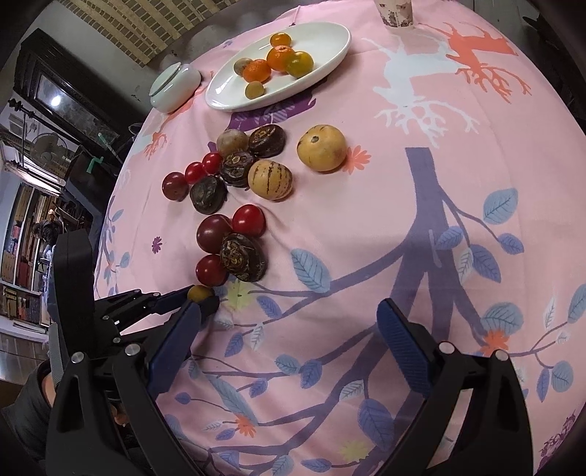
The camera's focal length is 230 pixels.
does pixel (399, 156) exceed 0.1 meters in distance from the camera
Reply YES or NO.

YES

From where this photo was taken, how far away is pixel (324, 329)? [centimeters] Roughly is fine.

17

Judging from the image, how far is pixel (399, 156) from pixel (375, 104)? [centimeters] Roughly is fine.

8

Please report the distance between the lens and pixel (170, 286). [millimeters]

256

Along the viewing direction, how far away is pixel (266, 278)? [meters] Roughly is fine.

0.20

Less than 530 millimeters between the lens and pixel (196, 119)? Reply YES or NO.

YES

